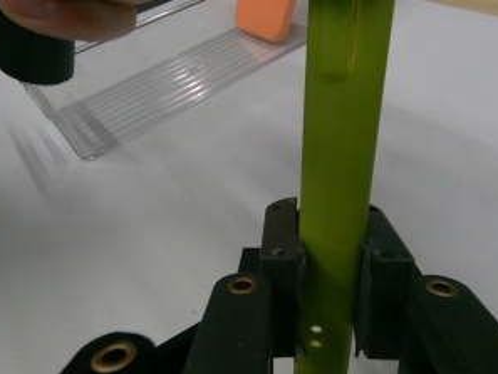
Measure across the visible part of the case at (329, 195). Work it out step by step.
Physical size ≈ 1.5 cm
Edges: (300, 193), (369, 198)
Size in the image = √((369 - 300)² + (198 - 193)²) = 69 px
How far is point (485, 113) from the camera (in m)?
0.247
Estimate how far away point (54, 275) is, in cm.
20.4
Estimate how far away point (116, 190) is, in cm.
24.5
